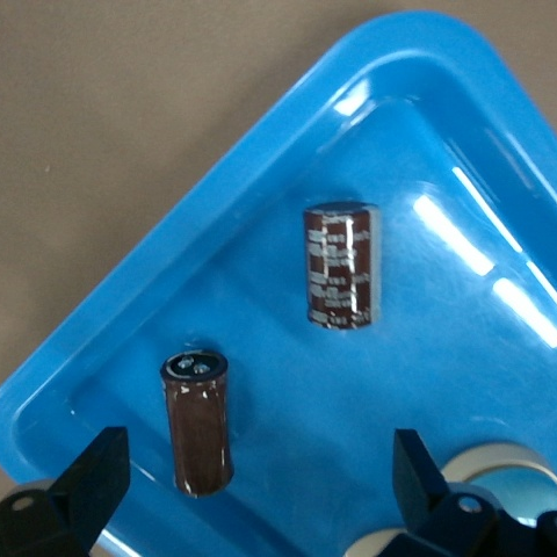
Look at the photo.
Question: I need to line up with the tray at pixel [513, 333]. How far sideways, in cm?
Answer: 11.3 cm to the right

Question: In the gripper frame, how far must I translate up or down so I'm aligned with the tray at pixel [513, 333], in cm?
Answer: 3.6 cm up

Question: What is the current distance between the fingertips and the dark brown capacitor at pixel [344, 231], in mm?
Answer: 86 mm

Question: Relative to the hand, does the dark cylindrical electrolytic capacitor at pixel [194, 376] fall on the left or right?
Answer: left

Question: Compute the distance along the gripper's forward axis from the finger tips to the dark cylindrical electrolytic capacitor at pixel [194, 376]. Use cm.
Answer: 2.7 cm

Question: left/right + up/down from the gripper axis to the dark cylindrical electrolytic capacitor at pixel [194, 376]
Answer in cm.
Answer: 3.0 cm to the left, 2.1 cm up

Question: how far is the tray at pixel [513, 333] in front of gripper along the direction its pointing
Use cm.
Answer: 4.4 cm

